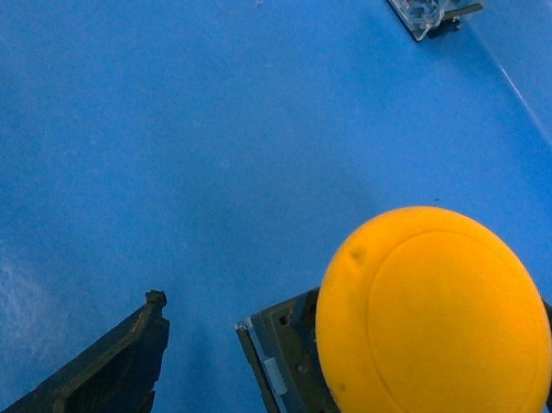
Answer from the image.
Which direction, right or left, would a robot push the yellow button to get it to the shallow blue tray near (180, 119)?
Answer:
Left
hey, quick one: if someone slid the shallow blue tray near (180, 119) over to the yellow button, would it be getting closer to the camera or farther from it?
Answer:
Closer
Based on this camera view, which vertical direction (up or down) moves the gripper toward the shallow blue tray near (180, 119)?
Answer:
Up
